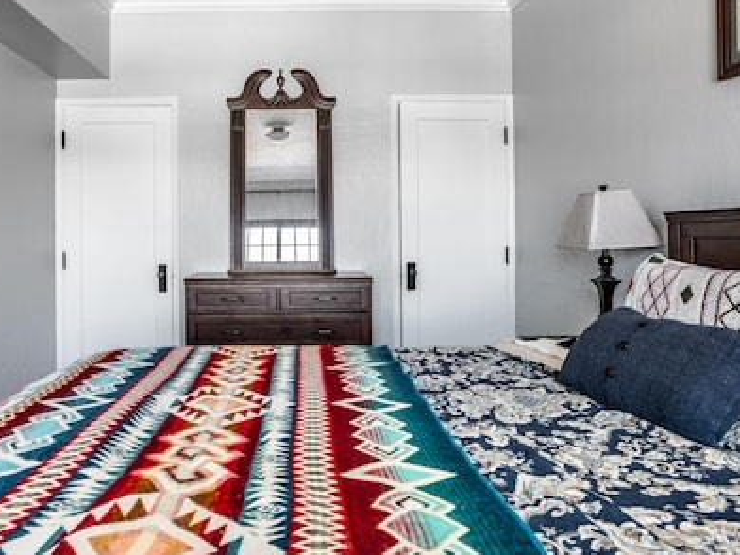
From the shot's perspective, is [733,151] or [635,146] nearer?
[733,151]

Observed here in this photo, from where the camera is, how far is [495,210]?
3899 mm

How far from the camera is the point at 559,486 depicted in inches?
41.5

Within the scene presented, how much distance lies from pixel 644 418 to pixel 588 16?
7.00 ft

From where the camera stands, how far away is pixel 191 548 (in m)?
0.79

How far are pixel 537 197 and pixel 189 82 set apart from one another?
7.24ft

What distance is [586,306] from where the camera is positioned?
302 cm

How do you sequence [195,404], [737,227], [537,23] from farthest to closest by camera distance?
[537,23]
[737,227]
[195,404]

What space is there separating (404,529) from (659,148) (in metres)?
2.02

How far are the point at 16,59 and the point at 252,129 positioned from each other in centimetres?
133

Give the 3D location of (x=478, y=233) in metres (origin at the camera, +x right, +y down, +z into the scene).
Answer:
(0.67, -0.29, 3.90)

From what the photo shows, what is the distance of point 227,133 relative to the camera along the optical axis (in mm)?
3641

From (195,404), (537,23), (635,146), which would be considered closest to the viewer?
(195,404)

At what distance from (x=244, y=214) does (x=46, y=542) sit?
9.60 ft

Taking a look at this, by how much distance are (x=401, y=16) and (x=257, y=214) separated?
1535 millimetres

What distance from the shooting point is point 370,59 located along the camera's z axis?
12.2ft

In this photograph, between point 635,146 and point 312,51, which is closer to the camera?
point 635,146

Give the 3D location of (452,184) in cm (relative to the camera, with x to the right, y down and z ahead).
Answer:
(51, -60, 385)

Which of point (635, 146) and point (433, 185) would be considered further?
point (433, 185)

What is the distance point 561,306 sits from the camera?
3.29 meters

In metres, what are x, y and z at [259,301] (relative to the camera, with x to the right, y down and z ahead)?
(-0.63, 0.13, 3.36)

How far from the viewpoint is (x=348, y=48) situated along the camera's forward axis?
3683mm

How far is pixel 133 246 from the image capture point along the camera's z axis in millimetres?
3654
